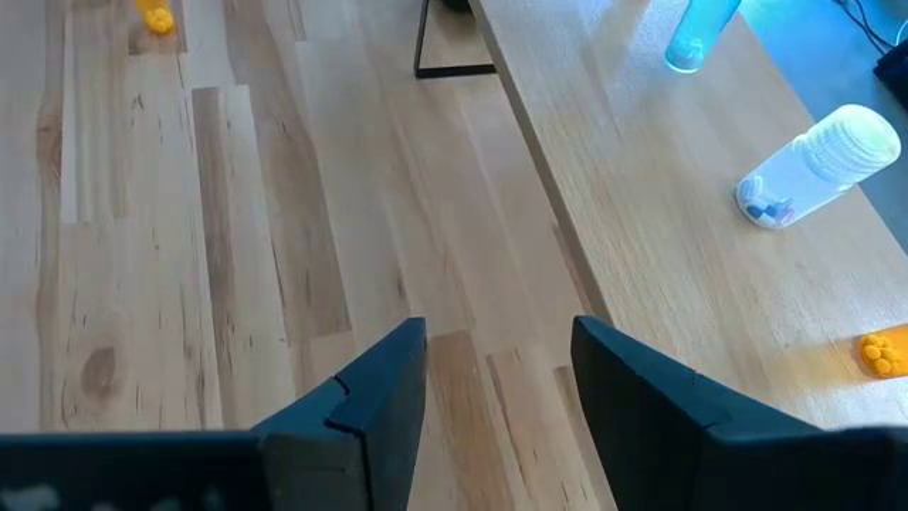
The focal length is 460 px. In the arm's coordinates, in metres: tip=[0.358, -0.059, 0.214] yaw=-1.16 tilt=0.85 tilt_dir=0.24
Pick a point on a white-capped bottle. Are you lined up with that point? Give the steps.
White-capped bottle: at (849, 146)
Going straight down, the gripper lands at: (416, 434)
Offset right in the picture ≈ 0.163 m
Offset up in the picture ≈ 0.099 m
Picture right, in the arm's axes = (cos(yaw), sin(yaw)) = (cos(-1.16), sin(-1.16)) = (0.399, -0.917)
Picture up, in the arm's axes = (-sin(yaw), cos(yaw)) = (0.917, 0.399)
Move = offset right · picture right + offset up · picture up = 0.163 · (0.399, -0.917) + 0.099 · (0.917, 0.399) = (0.156, -0.110) m
New position = tip + move = (0.358, -0.059) + (0.156, -0.110) = (0.514, -0.169) m
Length of the move = √(0.156² + (-0.110)²) = 0.191 m
Lined up (within 0.02 m)? 0.191 ≥ 0.02, so no
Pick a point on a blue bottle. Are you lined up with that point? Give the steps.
Blue bottle: at (688, 43)
Going straight down, the gripper lands at: (416, 434)
Offset right in the picture ≈ 0.133 m
Offset up in the picture ≈ 0.200 m
Picture right, in the arm's axes = (cos(yaw), sin(yaw)) = (cos(-1.16), sin(-1.16)) = (0.399, -0.917)
Picture up, in the arm's axes = (-sin(yaw), cos(yaw)) = (0.917, 0.399)
Move = offset right · picture right + offset up · picture up = 0.133 · (0.399, -0.917) + 0.200 · (0.917, 0.399) = (0.236, -0.042) m
New position = tip + move = (0.358, -0.059) + (0.236, -0.042) = (0.594, -0.101) m
Length of the move = √(0.236² + (-0.042)²) = 0.240 m
Lined up (within 0.02 m)? 0.240 ≥ 0.02, so no
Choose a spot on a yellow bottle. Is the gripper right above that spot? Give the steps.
Yellow bottle: at (881, 345)
Going straight down, the gripper lands at: (416, 434)
Offset right in the picture ≈ 0.207 m
Offset up in the picture ≈ 0.029 m
Picture right, in the arm's axes = (cos(yaw), sin(yaw)) = (cos(-1.16), sin(-1.16)) = (0.399, -0.917)
Picture up, in the arm's axes = (-sin(yaw), cos(yaw)) = (0.917, 0.399)
Move = offset right · picture right + offset up · picture up = 0.207 · (0.399, -0.917) + 0.029 · (0.917, 0.399) = (0.109, -0.178) m
New position = tip + move = (0.358, -0.059) + (0.109, -0.178) = (0.467, -0.237) m
Length of the move = √(0.109² + (-0.178)²) = 0.209 m
Lined up (within 0.02 m)? 0.209 ≥ 0.02, so no
